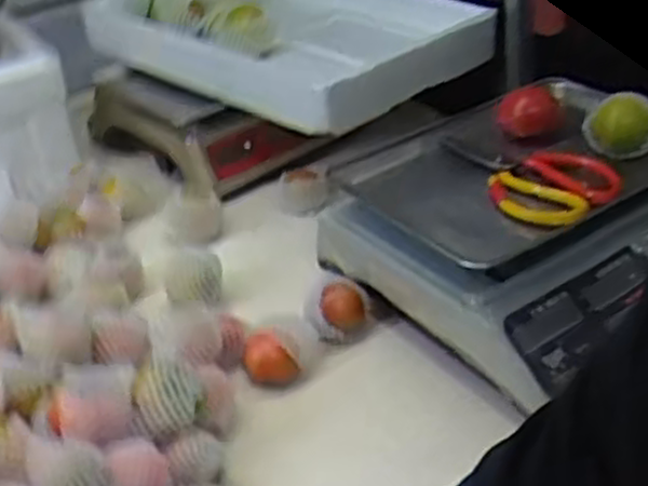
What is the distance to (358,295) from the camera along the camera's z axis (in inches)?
33.55

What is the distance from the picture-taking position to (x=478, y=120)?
0.921m

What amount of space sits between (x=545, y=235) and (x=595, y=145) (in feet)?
0.597

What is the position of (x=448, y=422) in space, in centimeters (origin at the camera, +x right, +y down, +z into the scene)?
(10.5, 15.2, 72.3)

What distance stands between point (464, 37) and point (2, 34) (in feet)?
2.176

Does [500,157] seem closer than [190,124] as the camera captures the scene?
Yes

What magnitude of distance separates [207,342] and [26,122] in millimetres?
538

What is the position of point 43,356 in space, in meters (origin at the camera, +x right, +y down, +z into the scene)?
(-0.237, 0.096, 0.740)

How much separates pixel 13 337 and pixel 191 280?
0.197 m

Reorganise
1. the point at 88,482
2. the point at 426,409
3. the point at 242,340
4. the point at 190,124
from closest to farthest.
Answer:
the point at 88,482 < the point at 426,409 < the point at 242,340 < the point at 190,124

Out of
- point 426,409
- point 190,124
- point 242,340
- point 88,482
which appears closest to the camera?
point 88,482

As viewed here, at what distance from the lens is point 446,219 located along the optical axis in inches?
31.66

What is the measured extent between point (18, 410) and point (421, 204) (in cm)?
39.8

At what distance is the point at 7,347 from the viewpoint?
742mm

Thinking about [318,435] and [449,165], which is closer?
[318,435]

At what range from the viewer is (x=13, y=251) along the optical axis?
92.2 centimetres

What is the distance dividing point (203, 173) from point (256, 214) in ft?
0.419

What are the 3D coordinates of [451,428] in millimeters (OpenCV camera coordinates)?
(107, 155, 718)

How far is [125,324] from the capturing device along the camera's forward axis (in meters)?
0.795

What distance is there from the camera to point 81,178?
43.57 inches

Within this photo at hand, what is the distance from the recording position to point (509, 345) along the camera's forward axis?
2.344 ft

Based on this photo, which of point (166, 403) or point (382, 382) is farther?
point (382, 382)

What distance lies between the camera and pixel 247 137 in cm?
111.3
